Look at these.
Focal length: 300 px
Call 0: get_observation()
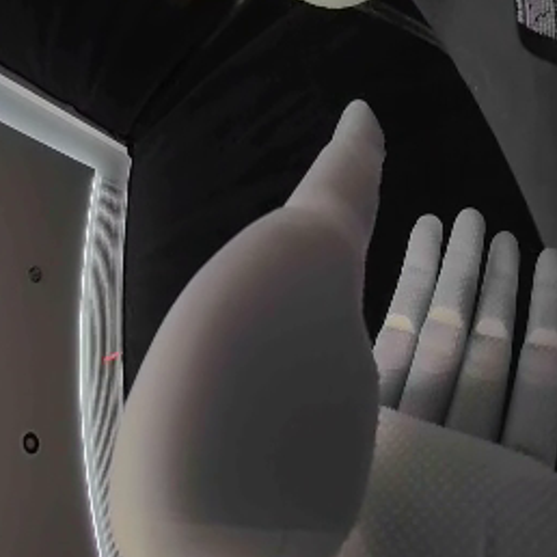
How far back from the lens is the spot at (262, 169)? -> about 0.97 meters
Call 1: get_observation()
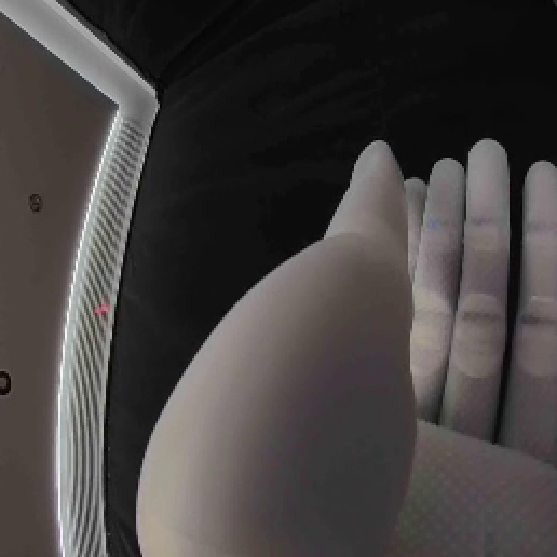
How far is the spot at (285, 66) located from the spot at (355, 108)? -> about 0.37 meters
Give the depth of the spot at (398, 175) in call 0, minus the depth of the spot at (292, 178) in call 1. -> -0.14 meters
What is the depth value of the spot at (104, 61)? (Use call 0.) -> about 1.28 meters
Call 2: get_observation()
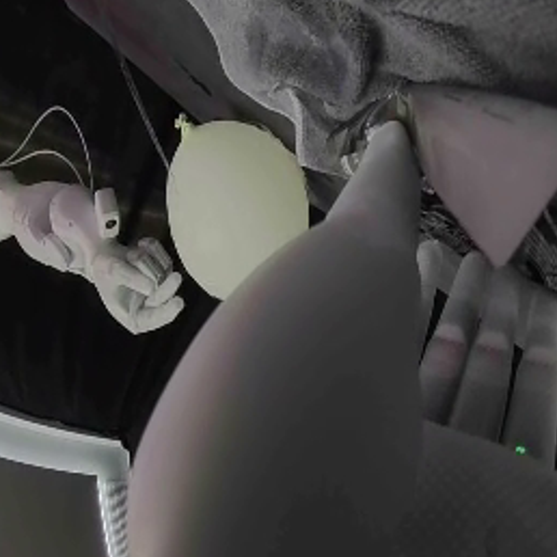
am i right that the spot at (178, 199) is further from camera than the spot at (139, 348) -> nope
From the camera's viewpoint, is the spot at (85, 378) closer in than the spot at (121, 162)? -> nope
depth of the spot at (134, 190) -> about 1.15 meters
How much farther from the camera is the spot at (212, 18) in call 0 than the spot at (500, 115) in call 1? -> 0.73 meters
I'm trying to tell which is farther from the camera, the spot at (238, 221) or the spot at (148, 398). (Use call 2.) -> the spot at (148, 398)
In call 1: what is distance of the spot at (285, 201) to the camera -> about 0.80 meters
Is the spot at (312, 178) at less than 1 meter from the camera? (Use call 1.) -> yep
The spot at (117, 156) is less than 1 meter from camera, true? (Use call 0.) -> nope
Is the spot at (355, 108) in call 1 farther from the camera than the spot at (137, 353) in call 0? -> nope
